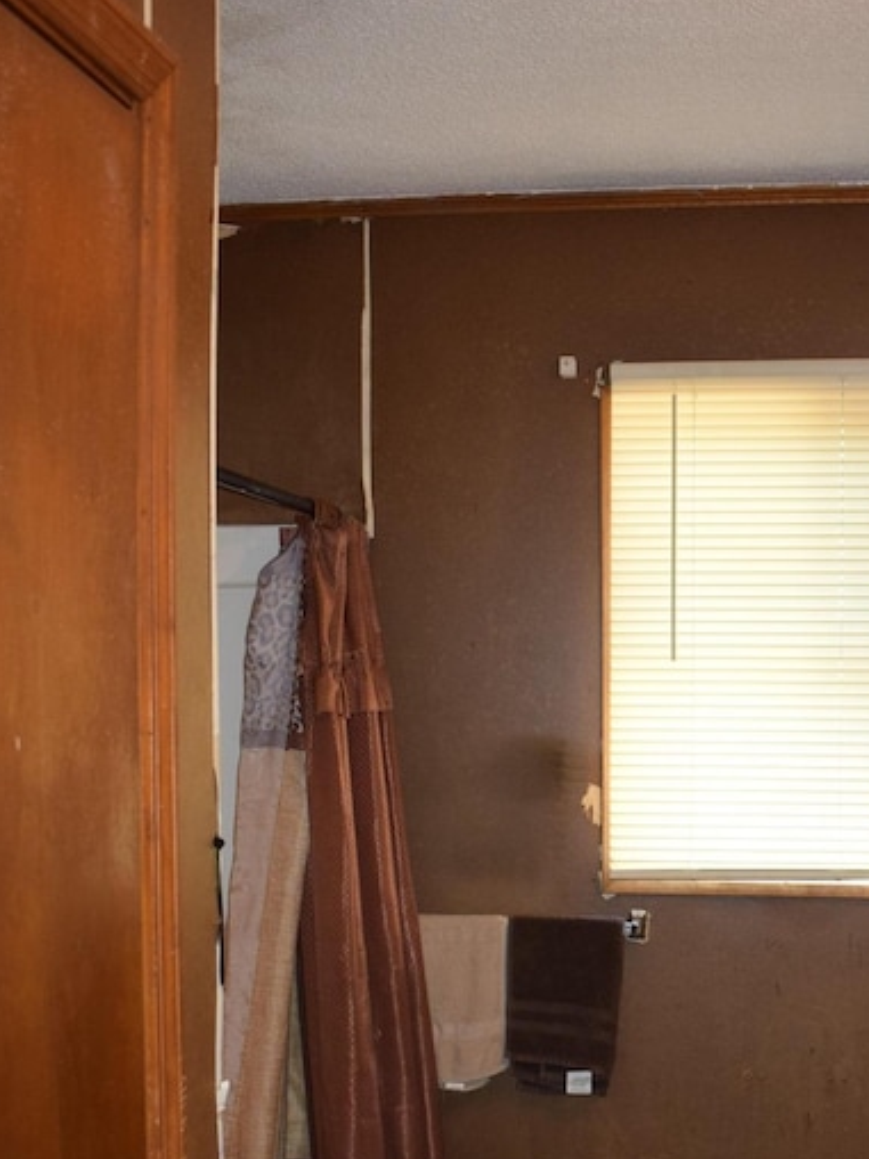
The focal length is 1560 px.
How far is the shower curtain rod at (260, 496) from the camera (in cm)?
266.7
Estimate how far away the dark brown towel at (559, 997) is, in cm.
315.8
